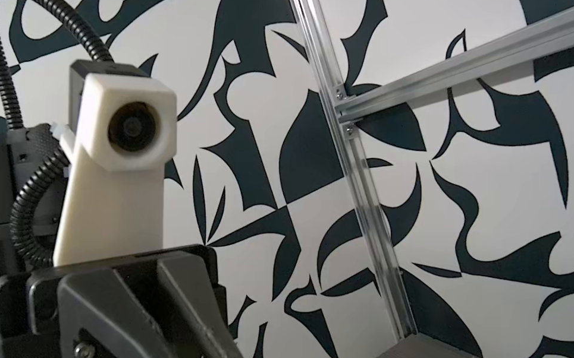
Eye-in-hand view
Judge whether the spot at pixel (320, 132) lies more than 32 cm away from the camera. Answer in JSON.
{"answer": true}

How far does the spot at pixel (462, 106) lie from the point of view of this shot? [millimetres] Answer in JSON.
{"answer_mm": 566}

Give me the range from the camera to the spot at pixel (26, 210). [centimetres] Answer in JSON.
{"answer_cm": 18.0}

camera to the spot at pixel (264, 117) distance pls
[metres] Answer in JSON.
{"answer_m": 0.712}

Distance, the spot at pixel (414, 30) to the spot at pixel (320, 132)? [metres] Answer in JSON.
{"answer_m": 0.234}

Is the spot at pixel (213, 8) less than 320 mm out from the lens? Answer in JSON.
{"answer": false}

